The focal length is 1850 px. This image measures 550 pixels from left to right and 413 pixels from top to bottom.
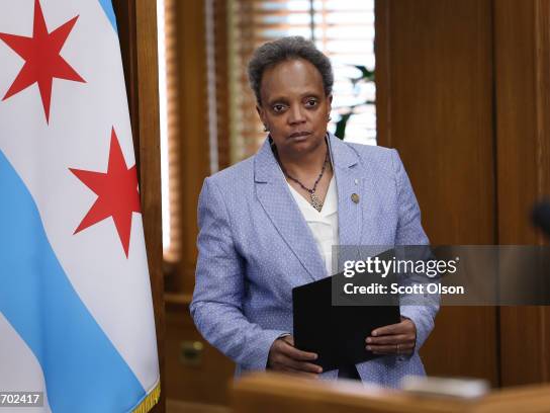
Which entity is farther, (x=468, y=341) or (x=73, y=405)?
(x=468, y=341)

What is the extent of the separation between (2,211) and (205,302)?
0.54 m

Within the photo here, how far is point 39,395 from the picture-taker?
14.5ft

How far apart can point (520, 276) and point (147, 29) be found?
1.49 metres

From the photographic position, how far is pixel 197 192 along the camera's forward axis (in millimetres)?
9781

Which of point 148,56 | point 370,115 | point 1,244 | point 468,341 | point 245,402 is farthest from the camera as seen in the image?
point 370,115

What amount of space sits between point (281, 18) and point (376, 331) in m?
5.13

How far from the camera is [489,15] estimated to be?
243 inches

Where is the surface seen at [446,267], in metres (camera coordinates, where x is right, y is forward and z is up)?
(0.54, 5.84, -0.19)

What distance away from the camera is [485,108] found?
20.5ft

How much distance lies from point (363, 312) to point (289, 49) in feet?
2.36

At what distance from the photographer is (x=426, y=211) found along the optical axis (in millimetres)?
6508

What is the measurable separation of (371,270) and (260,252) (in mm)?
295

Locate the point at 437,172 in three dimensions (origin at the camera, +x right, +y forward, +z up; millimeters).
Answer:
(567, 6465, 118)

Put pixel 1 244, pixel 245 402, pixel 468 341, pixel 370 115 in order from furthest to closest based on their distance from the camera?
1. pixel 370 115
2. pixel 468 341
3. pixel 1 244
4. pixel 245 402

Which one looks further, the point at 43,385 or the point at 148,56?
the point at 148,56

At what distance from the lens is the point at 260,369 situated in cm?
433

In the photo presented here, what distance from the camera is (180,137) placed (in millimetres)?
9758

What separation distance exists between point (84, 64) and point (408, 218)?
2.96 ft

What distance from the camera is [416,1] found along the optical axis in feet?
21.3

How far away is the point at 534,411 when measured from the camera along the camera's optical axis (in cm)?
206

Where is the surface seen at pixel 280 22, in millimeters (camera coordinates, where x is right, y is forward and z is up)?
(28, 9297, 922)

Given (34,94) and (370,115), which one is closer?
(34,94)
